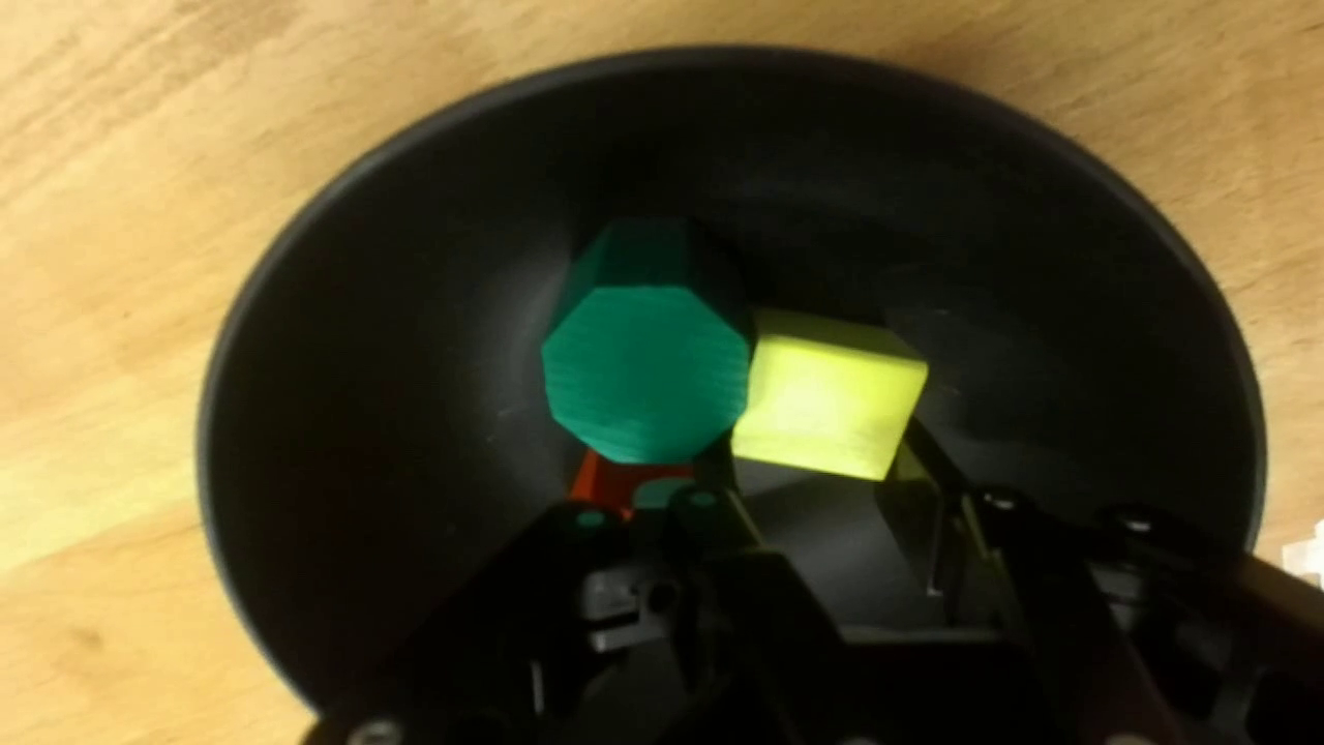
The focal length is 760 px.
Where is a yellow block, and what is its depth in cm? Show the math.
Position in the image: (828, 410)
Edge pixels: (817, 471), (846, 323)
Size in the image = √((846 - 817)² + (471 - 323)²) = 151 px
True size ≈ 3.2 cm
Distance from the camera = focal length × true size / size in the image = 760 × 3.2 / 151 = 16.1 cm
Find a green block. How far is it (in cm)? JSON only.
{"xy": [647, 373], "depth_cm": 13.8}
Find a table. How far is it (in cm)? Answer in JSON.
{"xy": [104, 341], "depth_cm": 18.6}
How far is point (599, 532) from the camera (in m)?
0.12
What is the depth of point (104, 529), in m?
0.22
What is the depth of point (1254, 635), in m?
0.10
